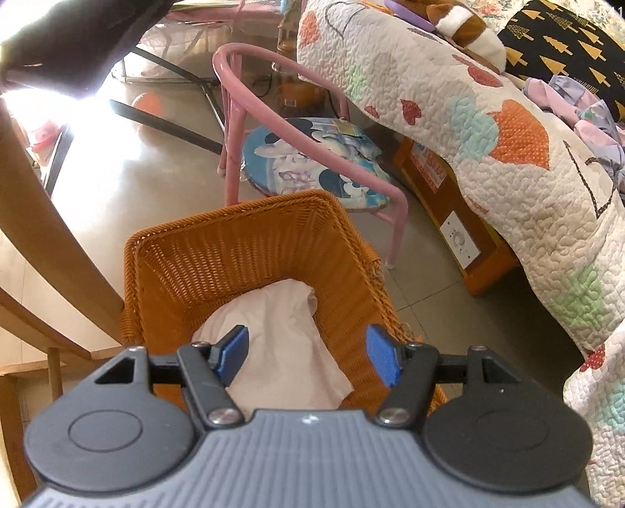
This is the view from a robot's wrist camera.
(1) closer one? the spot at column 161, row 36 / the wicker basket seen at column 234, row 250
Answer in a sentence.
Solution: When the spot at column 161, row 36 and the wicker basket seen at column 234, row 250 are compared by distance to the camera, the closer is the wicker basket seen at column 234, row 250.
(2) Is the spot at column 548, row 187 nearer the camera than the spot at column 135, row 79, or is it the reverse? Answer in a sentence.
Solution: Comparing the spot at column 548, row 187 and the spot at column 135, row 79, the smaller distance from the camera belongs to the spot at column 548, row 187.
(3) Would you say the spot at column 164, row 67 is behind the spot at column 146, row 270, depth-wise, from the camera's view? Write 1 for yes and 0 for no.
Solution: 1
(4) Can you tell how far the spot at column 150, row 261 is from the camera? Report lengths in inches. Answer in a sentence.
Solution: In camera coordinates, the spot at column 150, row 261 has a depth of 13.5 inches.
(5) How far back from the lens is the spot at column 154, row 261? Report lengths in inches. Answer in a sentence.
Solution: The camera sees the spot at column 154, row 261 at a depth of 13.7 inches.
